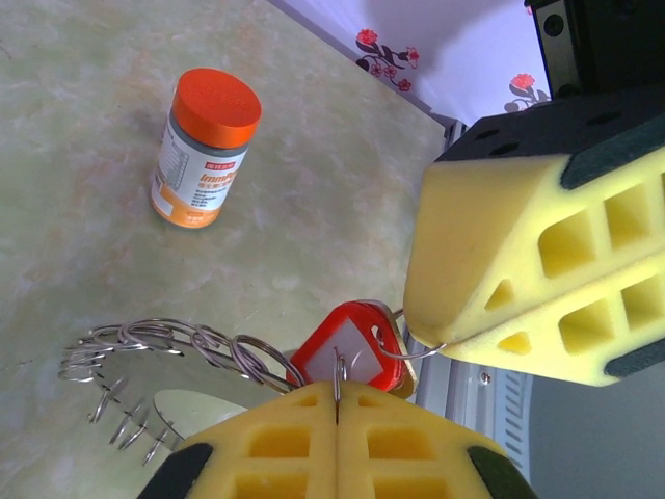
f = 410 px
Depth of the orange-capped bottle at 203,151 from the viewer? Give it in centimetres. 24.9 cm.
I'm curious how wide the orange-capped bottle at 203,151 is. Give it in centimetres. 5.0 cm.
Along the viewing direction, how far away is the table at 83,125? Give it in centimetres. 32.0 cm.
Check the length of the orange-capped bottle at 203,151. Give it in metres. 0.113 m.
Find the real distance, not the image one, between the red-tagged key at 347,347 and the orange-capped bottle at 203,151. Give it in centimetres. 19.5 cm.
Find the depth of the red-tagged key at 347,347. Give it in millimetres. 93 mm.
